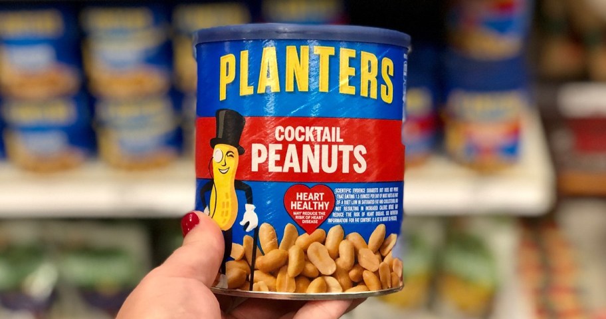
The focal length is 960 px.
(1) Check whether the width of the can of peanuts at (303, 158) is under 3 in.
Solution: No
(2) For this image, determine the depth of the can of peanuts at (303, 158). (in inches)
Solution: 17.6
